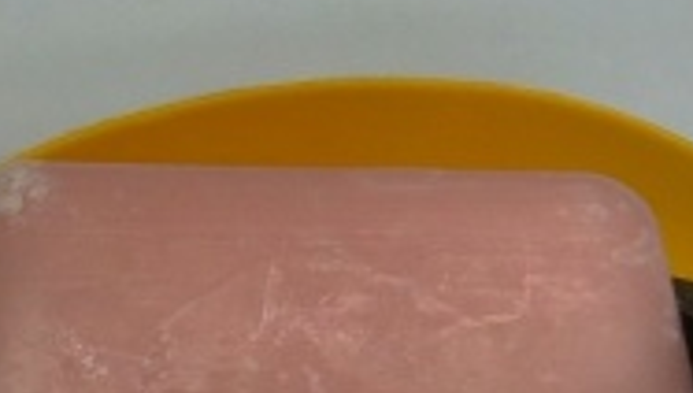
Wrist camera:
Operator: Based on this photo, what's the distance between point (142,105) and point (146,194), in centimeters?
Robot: Roughly 8.1 centimeters in a straight line.
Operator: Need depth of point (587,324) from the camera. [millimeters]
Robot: About 82 millimeters from the camera.
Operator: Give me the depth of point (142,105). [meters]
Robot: 0.156 meters or so.
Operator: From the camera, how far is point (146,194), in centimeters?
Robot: Close to 8.0 centimeters.
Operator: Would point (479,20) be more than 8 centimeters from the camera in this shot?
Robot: yes
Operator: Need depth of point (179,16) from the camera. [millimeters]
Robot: Approximately 165 millimeters.
